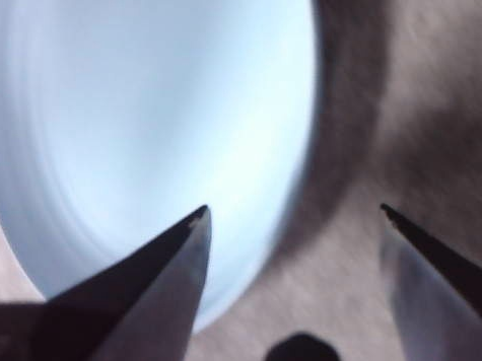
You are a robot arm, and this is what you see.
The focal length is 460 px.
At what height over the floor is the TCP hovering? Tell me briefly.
The tips are 2.7 centimetres up.

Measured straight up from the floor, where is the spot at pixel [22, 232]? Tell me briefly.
Its height is 2.6 centimetres.

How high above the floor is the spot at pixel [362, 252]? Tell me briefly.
It's 0.0 centimetres up.

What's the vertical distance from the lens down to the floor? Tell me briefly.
The camera is at 13.8 centimetres.

